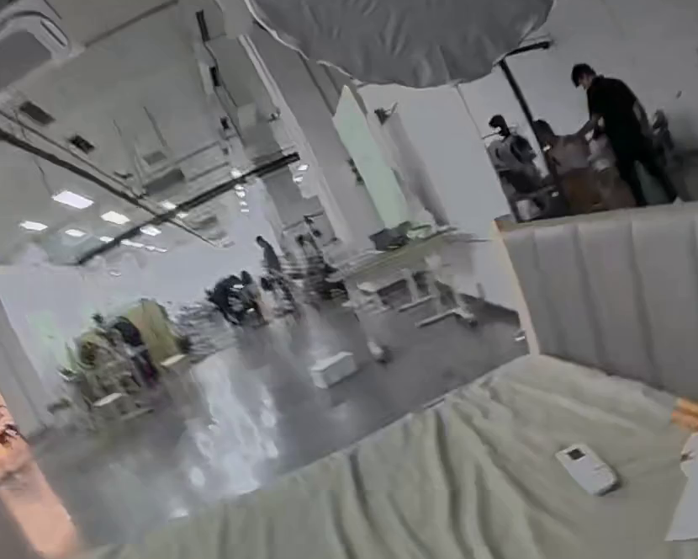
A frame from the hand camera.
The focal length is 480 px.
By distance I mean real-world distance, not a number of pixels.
The spot at pixel (319, 113) lies at a distance from the spot at pixel (490, 166) of about 13.1 feet.
Between the spot at pixel (319, 113) and the spot at pixel (20, 61), the greater distance from the camera belongs to the spot at pixel (319, 113).
Of the spot at pixel (394, 119) and the spot at pixel (490, 166), the camera is closer to the spot at pixel (490, 166).
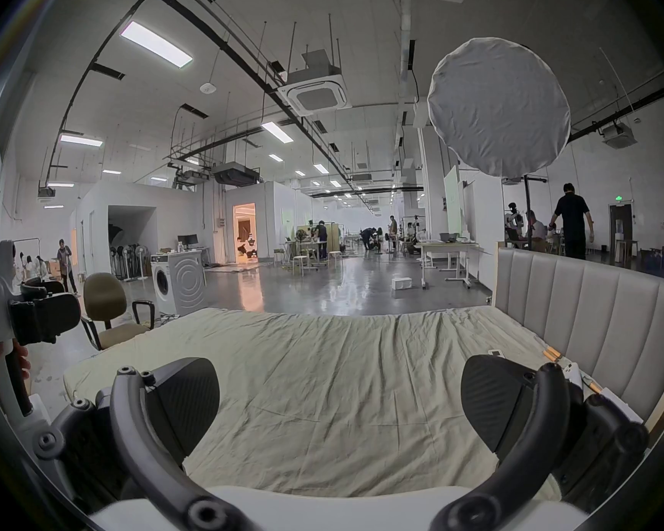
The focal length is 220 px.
The spot at pixel (422, 89) lies at a distance from the spot at pixel (178, 254) of about 23.1 feet.
Between the spot at pixel (502, 106) and the spot at pixel (246, 297), the greater distance from the camera belongs to the spot at pixel (246, 297).
Of the spot at pixel (385, 400) and the spot at pixel (422, 89), the camera is closer to the spot at pixel (385, 400).
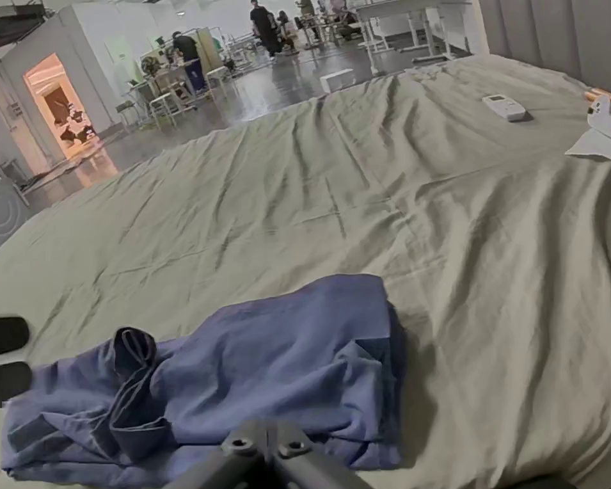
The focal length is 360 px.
The spot at pixel (299, 45) lies at a distance from the spot at pixel (66, 443) of about 25.4 feet.
Between the spot at pixel (112, 85) and the spot at pixel (575, 219), the greater distance from the camera belongs to the spot at pixel (112, 85).
Of the spot at pixel (551, 94) and the spot at pixel (66, 443), the camera is closer to the spot at pixel (66, 443).
